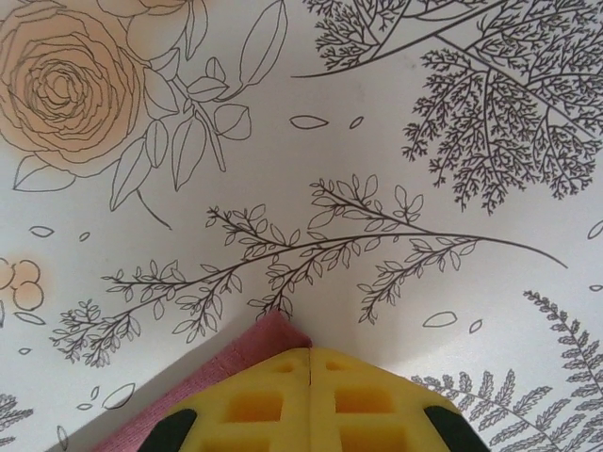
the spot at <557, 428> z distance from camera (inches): 4
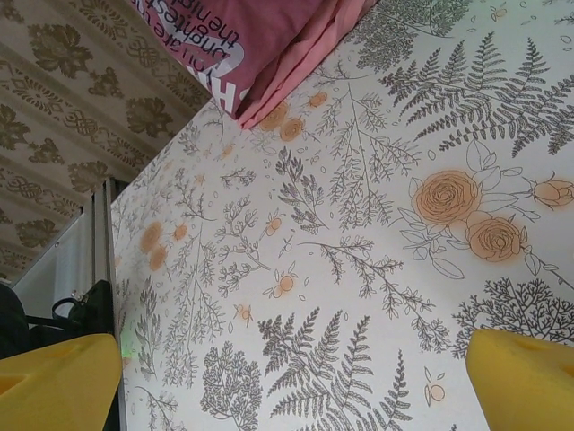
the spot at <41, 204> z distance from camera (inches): 22
